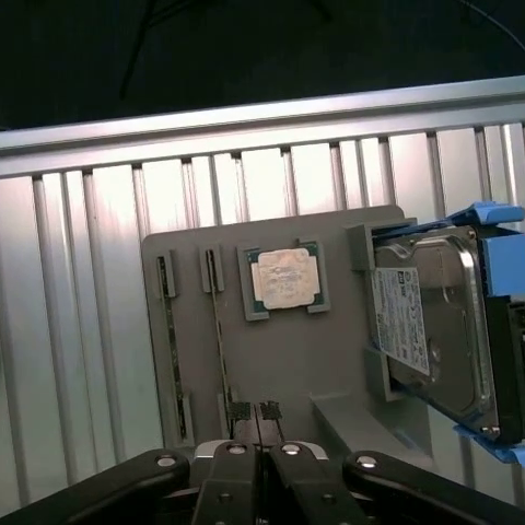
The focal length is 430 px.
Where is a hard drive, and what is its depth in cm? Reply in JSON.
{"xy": [451, 338], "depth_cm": 21.3}
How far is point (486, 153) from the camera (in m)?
0.349
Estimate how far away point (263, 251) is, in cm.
32.5
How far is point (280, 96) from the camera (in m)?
1.157
